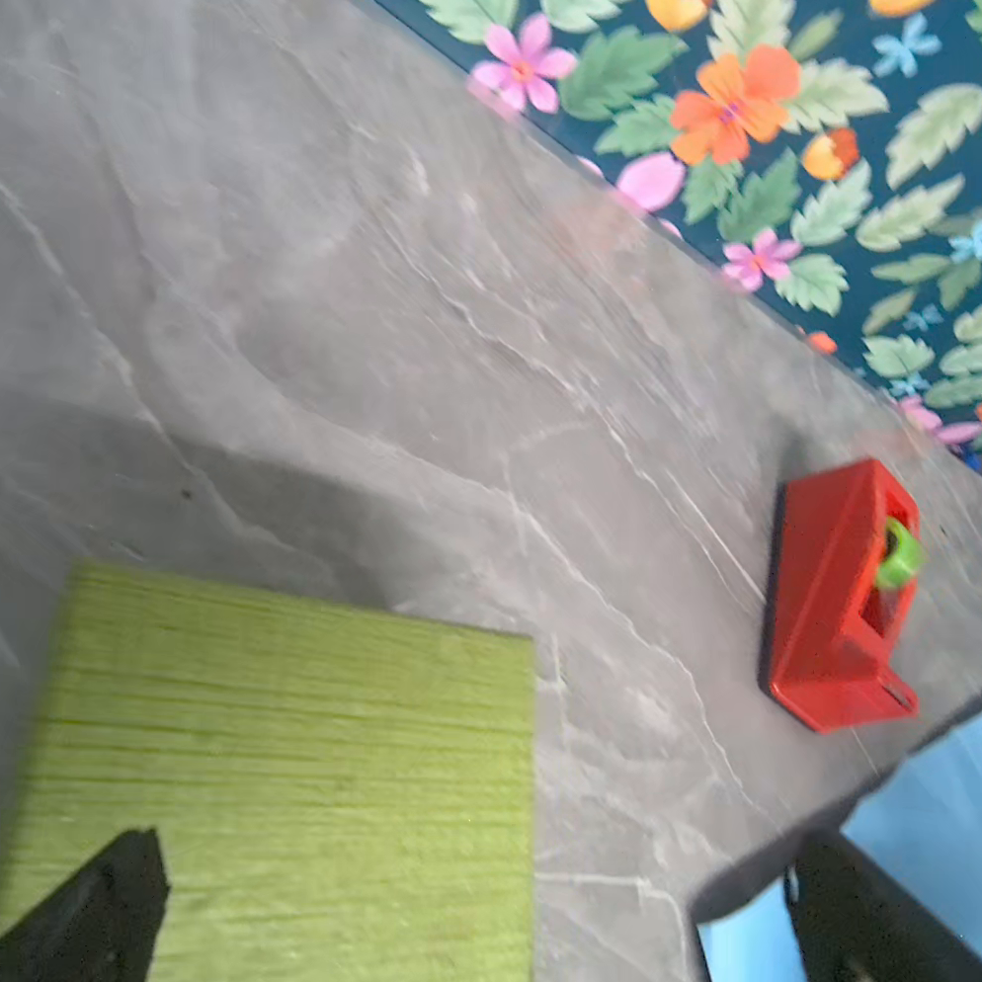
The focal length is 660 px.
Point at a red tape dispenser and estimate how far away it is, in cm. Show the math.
Pixel: (849, 564)
Edge pixels: (842, 726), (852, 464)
Size in pixels = √((852 − 842)² + (726 − 464)²) = 262 px
Real size ≈ 15.5 cm
Distance = focal length × real size ÷ size in pixels = 660 × 15.5 ÷ 262 = 39.0 cm
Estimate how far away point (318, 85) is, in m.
0.325
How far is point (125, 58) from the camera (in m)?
0.269
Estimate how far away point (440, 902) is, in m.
0.170
